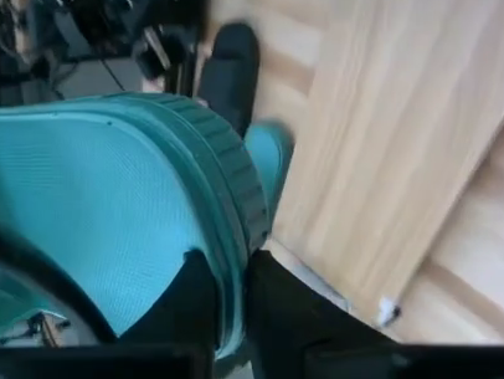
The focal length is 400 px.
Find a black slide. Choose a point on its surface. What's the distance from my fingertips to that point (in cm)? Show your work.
Where the fingertips would meet: pixel (232, 269), depth ≈ 11.0 cm
Black slide: pixel (230, 72), depth ≈ 60.1 cm
Ahead = object depth − fingertip depth = 60.1 − 11.0 = 49.1 cm
Right of the fingertips ≈ 4.3 cm
Down from the fingertips ≈ -20.8 cm
Total distance = √(ahead² + right² + down²) = √(49.1² + 4.3² + (-20.8)²) = 53.5 cm
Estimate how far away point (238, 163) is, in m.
0.112
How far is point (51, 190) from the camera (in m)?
0.163
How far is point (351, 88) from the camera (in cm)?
43.8
